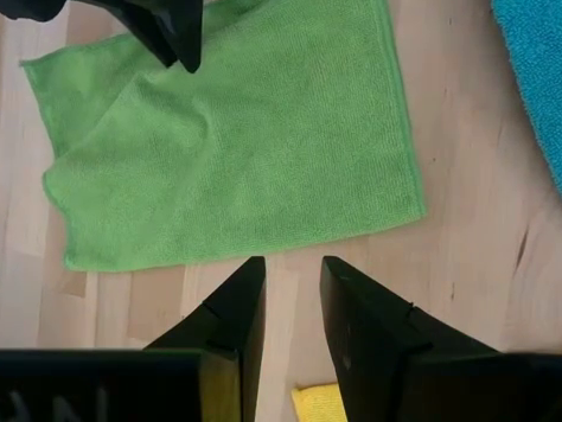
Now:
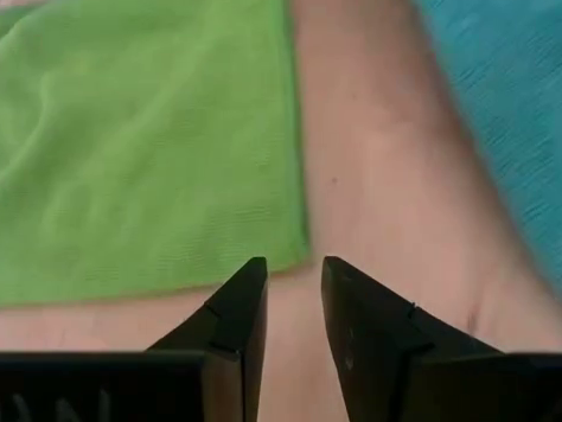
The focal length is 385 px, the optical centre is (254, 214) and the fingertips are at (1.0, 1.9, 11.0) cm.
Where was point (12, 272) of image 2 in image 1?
[225, 236]
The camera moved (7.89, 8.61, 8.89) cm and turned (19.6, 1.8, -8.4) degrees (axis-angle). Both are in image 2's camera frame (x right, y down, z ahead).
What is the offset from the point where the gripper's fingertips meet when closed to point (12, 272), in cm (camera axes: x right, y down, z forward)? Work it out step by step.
Same point in image 1: (225, 236)
Lens distortion: small
Corrected for the turn = (225, 236) rotated by (-19.6, -1.8, 8.4) degrees = (196, 370)
Disparity in x = 196 − 12 = 184 px
Pixels from centre = 196 − 254 = -58 px
Depth = (focal length × move right − pixels from centre × move ahead) / disparity = (385 × 7.89 − (-58) × 8.89) / 184 = (3037.65 − (-515.62)) / 184 = 3553.27 / 184 = 19.3 cm
Right of the camera ≈ -12.3 cm
Down from the camera ≈ 2.9 cm
From the fingertips = (right, down, depth) − fingertips = (-12.3, 2.9, 19.3) − (1.0, 1.9, 11.0) = (-13.3, 1.0, 8.3) cm
If I closed now, would that point be between the fingertips? no
